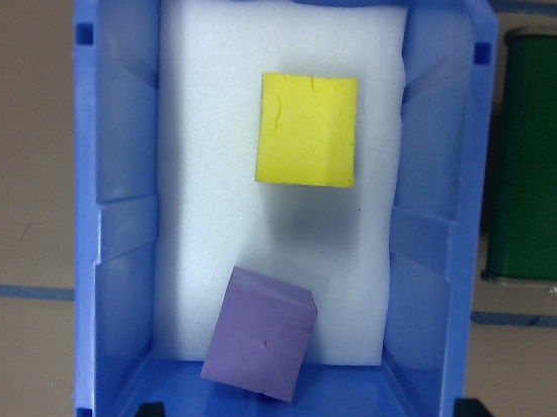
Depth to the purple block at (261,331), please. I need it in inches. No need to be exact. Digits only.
11
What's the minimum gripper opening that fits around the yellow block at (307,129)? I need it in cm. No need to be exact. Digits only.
6
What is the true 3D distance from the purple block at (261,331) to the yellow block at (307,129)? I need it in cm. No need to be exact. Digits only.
12
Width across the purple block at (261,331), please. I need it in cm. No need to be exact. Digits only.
6
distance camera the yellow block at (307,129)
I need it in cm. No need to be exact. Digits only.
27
